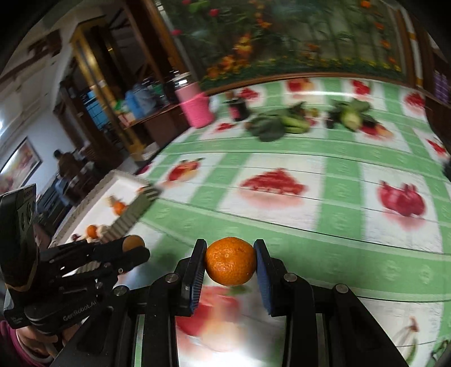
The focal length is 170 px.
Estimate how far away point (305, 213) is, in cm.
19.3
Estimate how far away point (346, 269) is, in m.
0.131
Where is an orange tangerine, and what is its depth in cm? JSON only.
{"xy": [230, 261], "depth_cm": 9.9}
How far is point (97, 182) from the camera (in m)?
2.753
